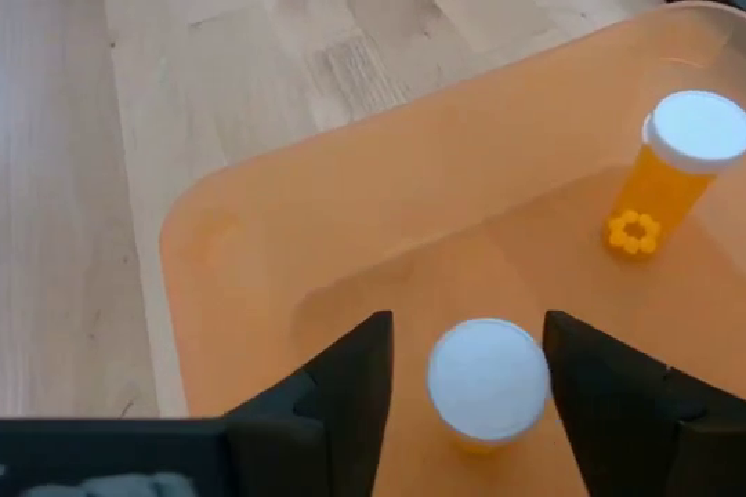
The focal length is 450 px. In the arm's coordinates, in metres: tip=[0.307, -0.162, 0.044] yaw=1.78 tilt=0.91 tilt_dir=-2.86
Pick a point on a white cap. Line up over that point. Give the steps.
White cap: at (488, 367)
Where the gripper would land: (468, 326)
Gap right in the image ≈ 0.004 m
Gap up in the image ≈ -0.013 m
Image right, in the arm's axes = (cos(yaw), sin(yaw)) = (cos(1.78), sin(1.78)) = (-0.208, 0.978)
Image up, in the arm's axes = (-sin(yaw), cos(yaw)) = (-0.978, -0.208)
Move = gap right × image right + gap up × image up = 0.004 × (-0.208, 0.978) + (-0.013) × (-0.978, -0.208) = (0.012, 0.007) m
Target = tip + move = (0.307, -0.162) + (0.012, 0.007) = (0.319, -0.155) m
Distance to move = √(0.012² + 0.007²) = 0.014 m
Lined up before moving (within 0.02 m)? 0.014 < 0.02, so yes
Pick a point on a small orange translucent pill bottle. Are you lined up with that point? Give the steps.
Small orange translucent pill bottle: at (696, 133)
Where the gripper would land: (468, 326)
Gap right in the image ≈ 0.065 m
Gap up in the image ≈ 0.049 m
Image right, in the arm's axes = (cos(yaw), sin(yaw)) = (cos(1.78), sin(1.78)) = (-0.208, 0.978)
Image up, in the arm's axes = (-sin(yaw), cos(yaw)) = (-0.978, -0.208)
Move = gap right × image right + gap up × image up = 0.065 × (-0.208, 0.978) + 0.049 × (-0.978, -0.208) = (-0.061, 0.053) m
Target = tip + move = (0.307, -0.162) + (-0.061, 0.053) = (0.246, -0.109) m
Distance to move = √((-0.061)² + 0.053²) = 0.081 m
Lined up (within 0.02 m)? 0.081 ≥ 0.02, so no
